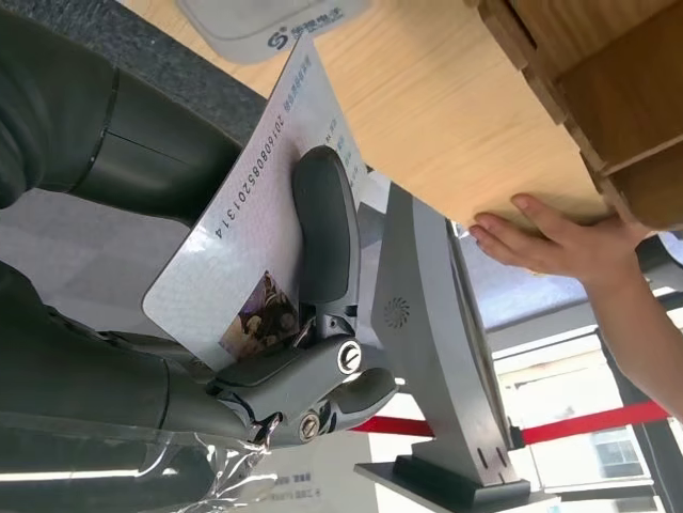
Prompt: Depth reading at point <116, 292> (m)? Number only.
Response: 2.20

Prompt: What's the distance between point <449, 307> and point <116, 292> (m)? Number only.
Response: 1.64

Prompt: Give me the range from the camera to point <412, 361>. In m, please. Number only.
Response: 1.29

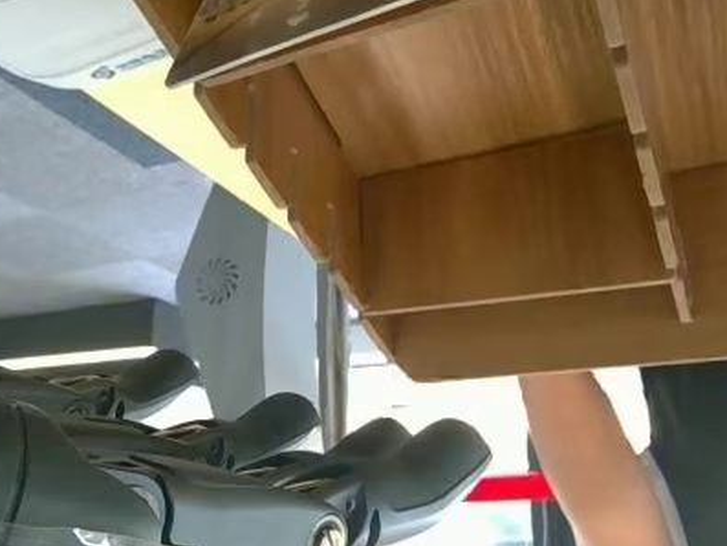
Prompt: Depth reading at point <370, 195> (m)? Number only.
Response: 0.28

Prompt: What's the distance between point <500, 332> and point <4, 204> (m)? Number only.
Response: 2.49

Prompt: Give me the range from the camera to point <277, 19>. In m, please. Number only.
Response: 0.13

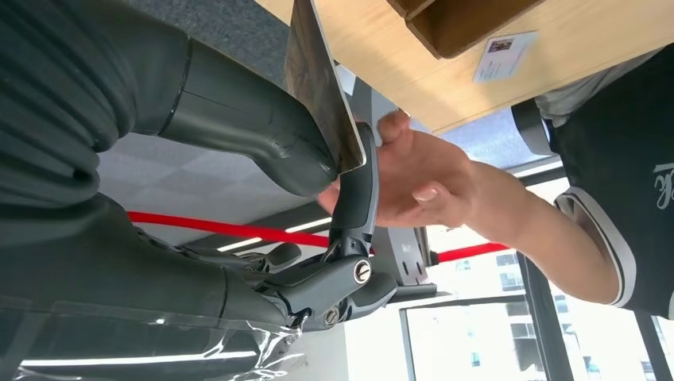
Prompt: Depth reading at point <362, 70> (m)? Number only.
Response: 0.42

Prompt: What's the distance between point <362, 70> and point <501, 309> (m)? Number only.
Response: 3.63

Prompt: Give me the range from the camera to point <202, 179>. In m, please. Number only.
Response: 2.80

